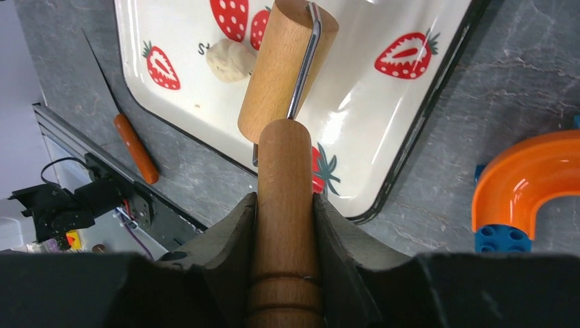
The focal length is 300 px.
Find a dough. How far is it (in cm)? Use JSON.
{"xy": [230, 59], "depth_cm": 25.6}
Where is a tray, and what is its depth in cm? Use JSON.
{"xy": [369, 102], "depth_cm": 23.0}
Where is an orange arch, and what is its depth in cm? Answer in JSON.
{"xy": [530, 175], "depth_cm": 16.4}
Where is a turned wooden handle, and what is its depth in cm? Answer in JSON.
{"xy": [284, 298], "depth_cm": 9.6}
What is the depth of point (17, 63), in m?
0.602
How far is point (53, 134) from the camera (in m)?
0.662
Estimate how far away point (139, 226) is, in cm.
59.0
